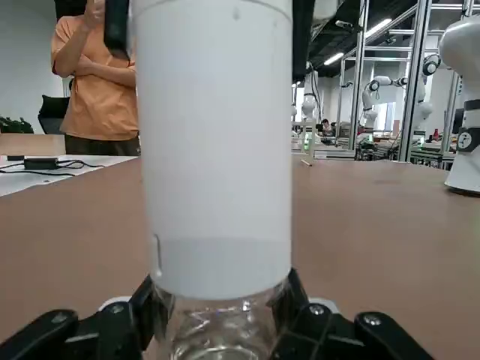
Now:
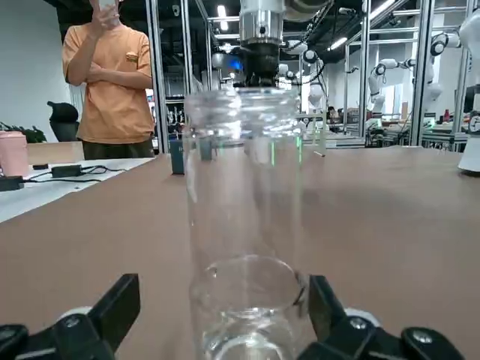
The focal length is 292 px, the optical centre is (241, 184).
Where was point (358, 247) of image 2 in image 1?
[334, 262]
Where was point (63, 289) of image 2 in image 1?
out of view
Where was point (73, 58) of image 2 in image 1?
[62, 48]
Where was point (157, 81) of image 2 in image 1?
hidden
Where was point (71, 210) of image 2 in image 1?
[31, 203]
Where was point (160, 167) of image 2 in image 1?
[139, 166]
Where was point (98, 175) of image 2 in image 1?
[74, 169]
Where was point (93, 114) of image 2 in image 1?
[79, 108]
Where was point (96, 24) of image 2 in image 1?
[89, 16]
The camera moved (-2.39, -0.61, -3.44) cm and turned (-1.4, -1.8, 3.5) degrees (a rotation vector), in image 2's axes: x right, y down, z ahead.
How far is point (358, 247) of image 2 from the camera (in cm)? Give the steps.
Same point in image 1: (334, 262)
Lens distortion: small
Corrected for the turn = (334, 262) rotated by (1.4, 1.8, -3.5) degrees = (348, 249)
Parallax in x = 348 - 358 = -10 px
Pixels from centre = 348 - 241 = 107 px
Depth = (focal length * move right - pixels from centre * move ahead) / parallax = (292 * (-2.39) - 107 * (-3.44)) / (-10) = (-697.88 - (-368.08)) / (-10) = -329.8 / (-10) = 33.0 cm
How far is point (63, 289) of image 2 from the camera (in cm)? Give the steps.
Same point in image 1: out of view, so can't triangulate
Depth by eye ≈ 27.2 cm
